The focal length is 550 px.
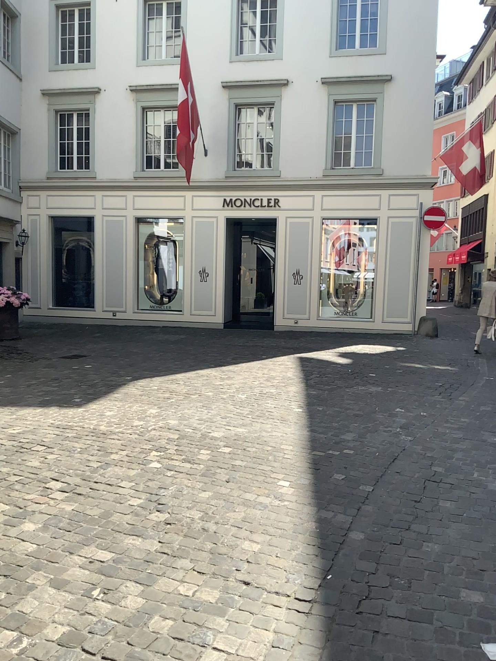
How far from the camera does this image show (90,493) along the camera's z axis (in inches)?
134

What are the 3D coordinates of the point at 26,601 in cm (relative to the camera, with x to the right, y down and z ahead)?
(-95, 116, 234)

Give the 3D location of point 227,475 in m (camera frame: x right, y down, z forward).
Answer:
(-0.15, 1.01, 3.79)

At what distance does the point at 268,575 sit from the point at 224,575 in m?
0.21

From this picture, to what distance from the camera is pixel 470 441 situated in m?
4.73

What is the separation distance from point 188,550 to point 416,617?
1121mm

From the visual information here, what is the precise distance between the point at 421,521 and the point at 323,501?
59cm

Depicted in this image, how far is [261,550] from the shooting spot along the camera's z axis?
9.28 ft

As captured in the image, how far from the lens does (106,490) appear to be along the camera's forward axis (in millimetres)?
3461

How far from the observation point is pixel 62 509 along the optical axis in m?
3.19

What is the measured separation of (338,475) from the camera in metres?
3.88

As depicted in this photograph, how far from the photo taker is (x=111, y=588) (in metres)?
2.45

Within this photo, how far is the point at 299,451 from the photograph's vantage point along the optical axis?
4.32m

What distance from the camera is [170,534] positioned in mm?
2947

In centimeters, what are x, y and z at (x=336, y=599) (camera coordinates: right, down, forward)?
(38, 120, 244)
